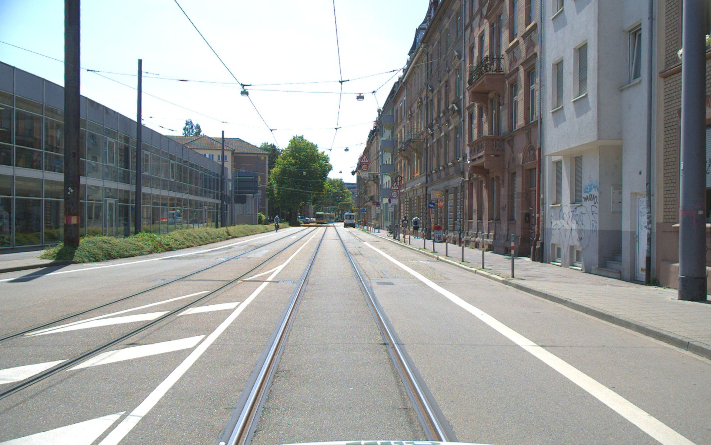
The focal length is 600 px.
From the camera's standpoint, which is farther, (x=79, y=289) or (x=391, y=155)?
(x=391, y=155)

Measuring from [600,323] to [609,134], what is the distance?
25.3ft

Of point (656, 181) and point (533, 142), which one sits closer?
point (656, 181)

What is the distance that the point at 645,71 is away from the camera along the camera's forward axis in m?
14.4

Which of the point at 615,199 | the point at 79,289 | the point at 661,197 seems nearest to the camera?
the point at 79,289

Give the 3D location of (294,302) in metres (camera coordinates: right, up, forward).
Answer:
(-1.23, -1.46, 11.05)

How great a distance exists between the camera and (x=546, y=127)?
63.0 ft

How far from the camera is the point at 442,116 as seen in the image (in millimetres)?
40643

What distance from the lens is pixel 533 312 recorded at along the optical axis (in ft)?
33.9

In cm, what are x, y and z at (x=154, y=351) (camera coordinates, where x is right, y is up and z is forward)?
(-230, -140, 664)

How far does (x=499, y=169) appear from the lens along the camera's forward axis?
2605cm

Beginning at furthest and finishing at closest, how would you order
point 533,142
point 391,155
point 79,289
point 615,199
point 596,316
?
point 391,155 → point 533,142 → point 615,199 → point 79,289 → point 596,316

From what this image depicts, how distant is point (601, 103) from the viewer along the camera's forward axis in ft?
50.8

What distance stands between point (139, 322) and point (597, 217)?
13004 millimetres

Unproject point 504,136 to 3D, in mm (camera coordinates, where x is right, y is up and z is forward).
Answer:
(6171, 3378, 25687)

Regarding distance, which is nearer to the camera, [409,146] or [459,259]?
[459,259]

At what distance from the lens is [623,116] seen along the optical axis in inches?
609

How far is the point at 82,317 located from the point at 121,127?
94.3 feet

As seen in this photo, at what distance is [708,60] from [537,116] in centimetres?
1000

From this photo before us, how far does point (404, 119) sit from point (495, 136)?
119 feet

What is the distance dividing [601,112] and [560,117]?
8.56ft

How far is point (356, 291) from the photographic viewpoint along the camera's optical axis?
12.7 meters

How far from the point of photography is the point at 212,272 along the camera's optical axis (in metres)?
16.5
